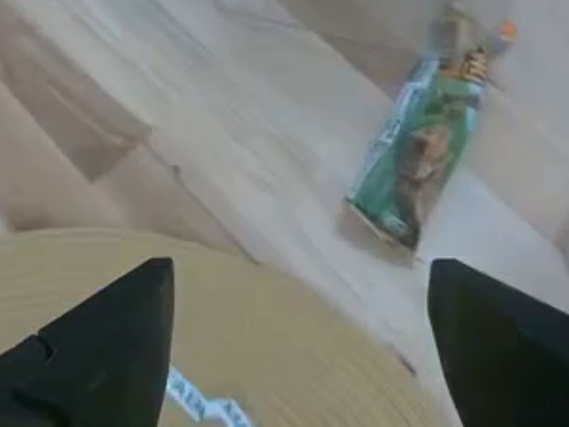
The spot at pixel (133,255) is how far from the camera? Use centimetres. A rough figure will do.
28 cm
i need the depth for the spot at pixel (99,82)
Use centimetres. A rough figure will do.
31 cm
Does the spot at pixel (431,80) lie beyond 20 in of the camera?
no
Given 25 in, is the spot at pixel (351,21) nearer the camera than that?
yes
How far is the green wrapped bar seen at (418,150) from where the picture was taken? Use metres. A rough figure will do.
0.27 m
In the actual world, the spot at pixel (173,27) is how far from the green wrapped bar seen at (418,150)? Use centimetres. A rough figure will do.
14 cm
